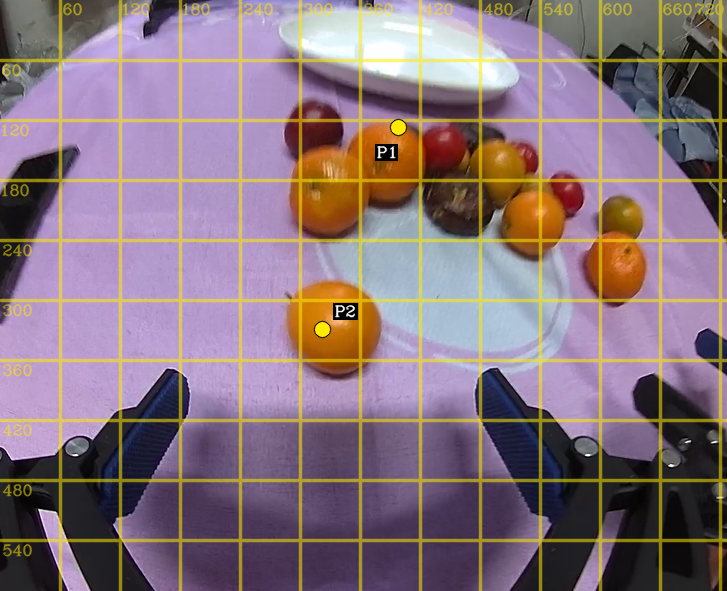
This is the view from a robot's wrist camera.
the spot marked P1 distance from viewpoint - 16 centimetres
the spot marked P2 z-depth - 12 centimetres
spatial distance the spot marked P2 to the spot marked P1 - 11 centimetres
